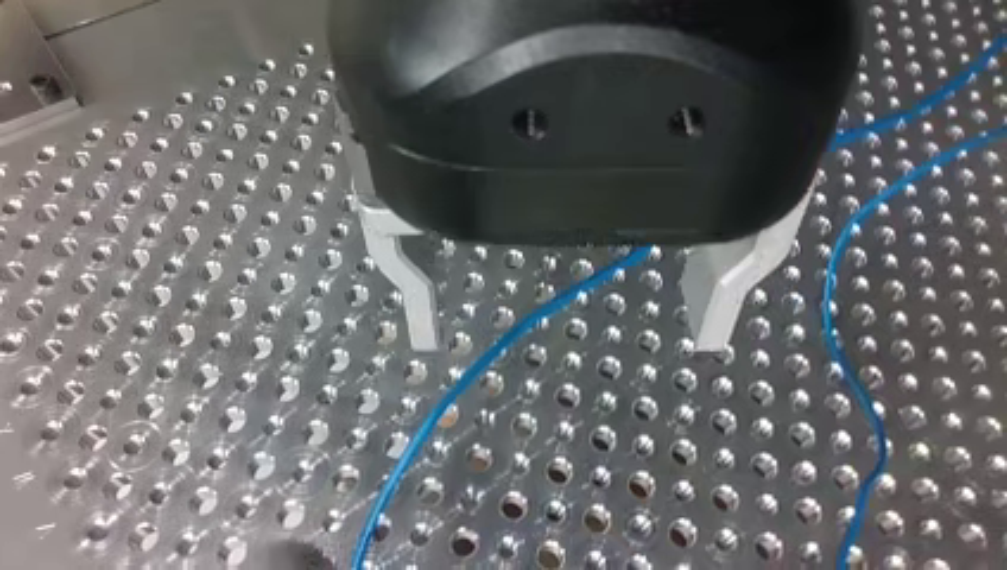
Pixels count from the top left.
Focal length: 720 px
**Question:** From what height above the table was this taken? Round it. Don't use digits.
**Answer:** twenty-four centimetres

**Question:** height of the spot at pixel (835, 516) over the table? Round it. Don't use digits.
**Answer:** zero centimetres

